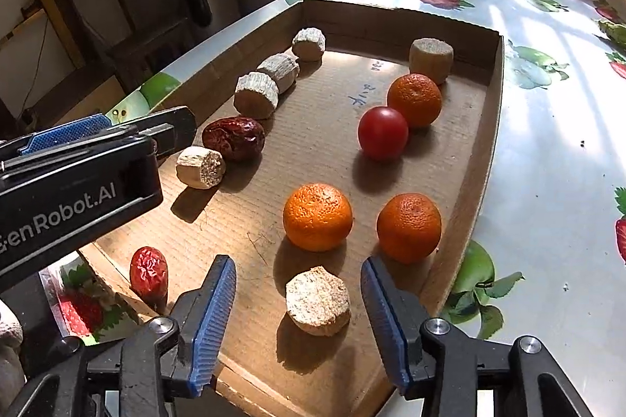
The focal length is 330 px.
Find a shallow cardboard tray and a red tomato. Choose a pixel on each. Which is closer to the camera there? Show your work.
Shallow cardboard tray: pixel (317, 391), depth: about 11.8 cm
Red tomato: pixel (381, 131), depth: about 17.4 cm
Depths: 11.8 < 17.4
Closer to the camera: shallow cardboard tray
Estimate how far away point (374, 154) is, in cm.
18.0
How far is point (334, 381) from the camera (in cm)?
12.0
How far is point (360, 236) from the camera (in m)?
0.16
